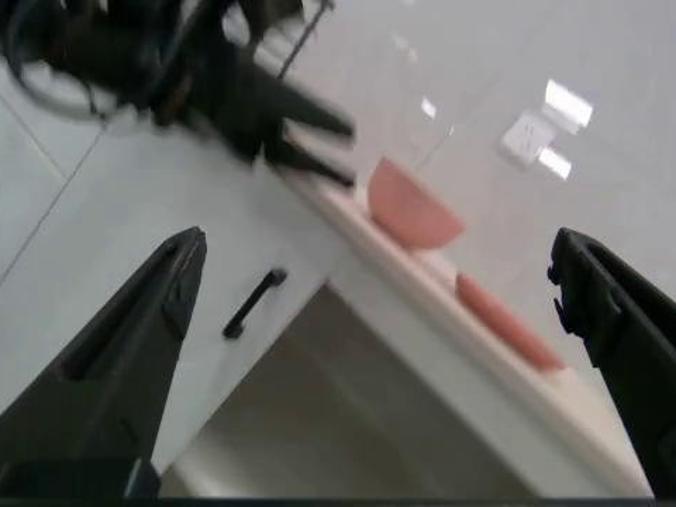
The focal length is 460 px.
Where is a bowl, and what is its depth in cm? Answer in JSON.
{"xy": [411, 213], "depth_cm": 54.3}
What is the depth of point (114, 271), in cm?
61.9
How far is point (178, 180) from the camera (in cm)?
58.6
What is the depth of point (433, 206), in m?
0.53
